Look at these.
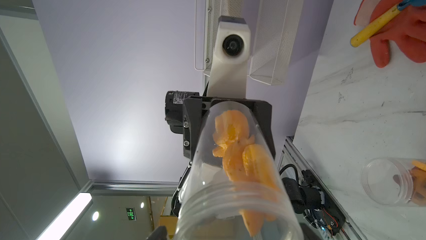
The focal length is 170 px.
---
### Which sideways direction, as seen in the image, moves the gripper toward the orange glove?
Right

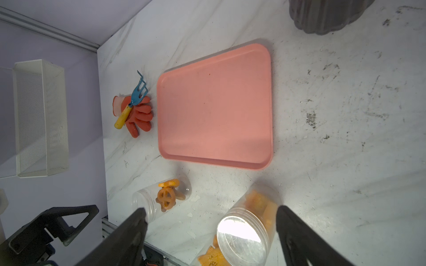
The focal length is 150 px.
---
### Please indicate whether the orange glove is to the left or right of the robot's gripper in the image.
Left

